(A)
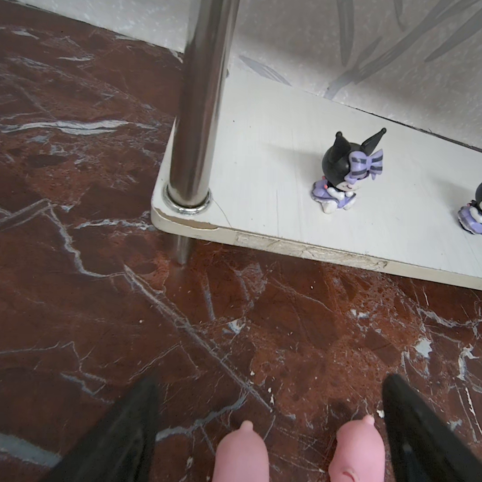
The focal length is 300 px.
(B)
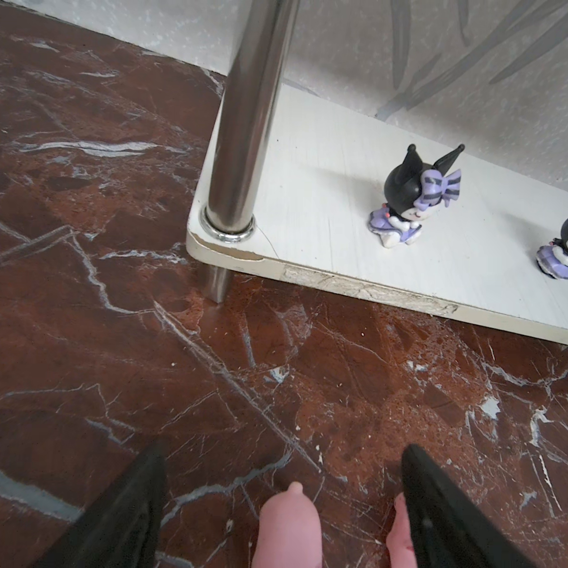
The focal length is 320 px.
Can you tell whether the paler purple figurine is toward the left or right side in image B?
Right.
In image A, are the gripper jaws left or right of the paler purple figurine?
Left.
